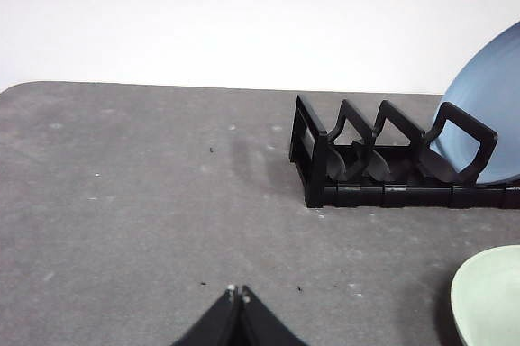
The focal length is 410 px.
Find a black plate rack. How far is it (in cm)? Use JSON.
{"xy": [359, 173], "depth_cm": 40.1}
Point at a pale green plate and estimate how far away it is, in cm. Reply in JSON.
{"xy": [487, 281], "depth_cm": 30.1}
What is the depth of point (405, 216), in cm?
40.0
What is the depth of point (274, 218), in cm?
38.4
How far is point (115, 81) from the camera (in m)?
0.733
